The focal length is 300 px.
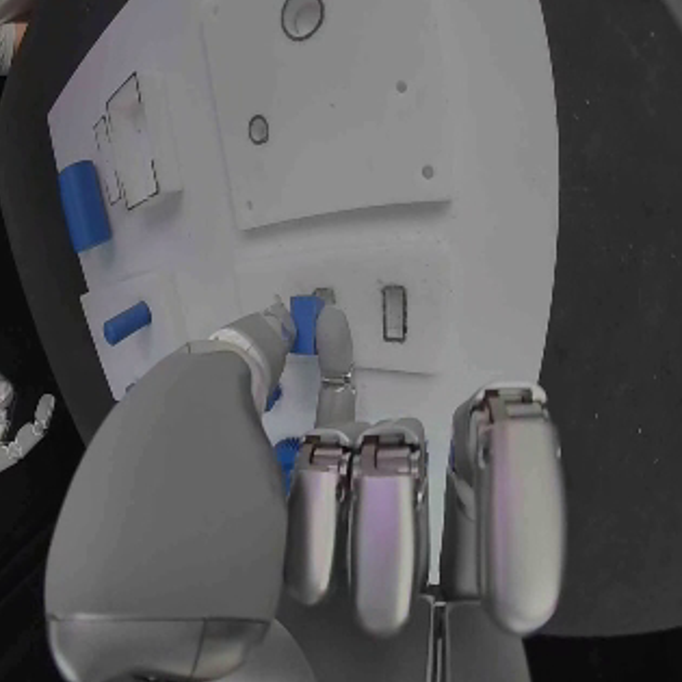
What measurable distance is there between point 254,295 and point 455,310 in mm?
108

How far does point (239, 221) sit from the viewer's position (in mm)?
152

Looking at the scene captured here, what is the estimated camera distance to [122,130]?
0.481 ft

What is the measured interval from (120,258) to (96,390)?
0.21 metres

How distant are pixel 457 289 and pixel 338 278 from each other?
57mm

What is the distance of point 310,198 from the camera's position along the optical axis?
0.448 ft

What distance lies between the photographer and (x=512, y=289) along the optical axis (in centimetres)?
12.8

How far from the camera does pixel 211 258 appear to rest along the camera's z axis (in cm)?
17.4

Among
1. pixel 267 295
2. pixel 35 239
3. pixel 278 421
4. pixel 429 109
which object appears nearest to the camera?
pixel 429 109

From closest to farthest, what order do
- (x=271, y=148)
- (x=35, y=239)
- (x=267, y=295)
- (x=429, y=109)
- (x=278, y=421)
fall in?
(x=429, y=109) < (x=271, y=148) < (x=267, y=295) < (x=278, y=421) < (x=35, y=239)

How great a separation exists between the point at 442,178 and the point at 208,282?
0.476 feet

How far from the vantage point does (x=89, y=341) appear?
0.906 feet

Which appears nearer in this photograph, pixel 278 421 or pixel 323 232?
pixel 323 232

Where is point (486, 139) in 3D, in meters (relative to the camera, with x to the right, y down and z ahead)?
(0.064, -0.069, 0.113)

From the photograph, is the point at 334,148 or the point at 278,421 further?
the point at 278,421

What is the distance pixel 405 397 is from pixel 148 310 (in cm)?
18.6

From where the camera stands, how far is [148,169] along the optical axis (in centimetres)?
14.5

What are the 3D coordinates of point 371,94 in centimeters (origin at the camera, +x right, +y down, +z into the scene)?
(1.6, -8.4, 11.4)

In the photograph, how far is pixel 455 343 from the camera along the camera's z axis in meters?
0.14

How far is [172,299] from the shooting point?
18.7cm

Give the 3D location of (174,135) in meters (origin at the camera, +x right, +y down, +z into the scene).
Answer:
(-0.098, -0.109, 0.153)

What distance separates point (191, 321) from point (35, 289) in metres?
0.38
